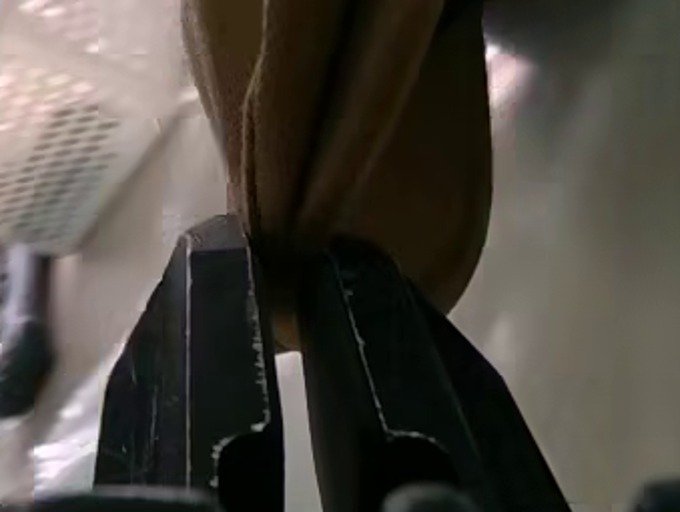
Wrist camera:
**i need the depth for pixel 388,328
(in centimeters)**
7.5 centimeters

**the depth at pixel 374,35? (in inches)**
3.0 inches

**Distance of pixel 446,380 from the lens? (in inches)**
2.8 inches

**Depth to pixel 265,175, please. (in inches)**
3.3 inches

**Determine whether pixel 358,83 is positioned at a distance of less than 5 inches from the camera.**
Yes

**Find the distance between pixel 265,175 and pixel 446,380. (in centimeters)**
2.8 centimeters

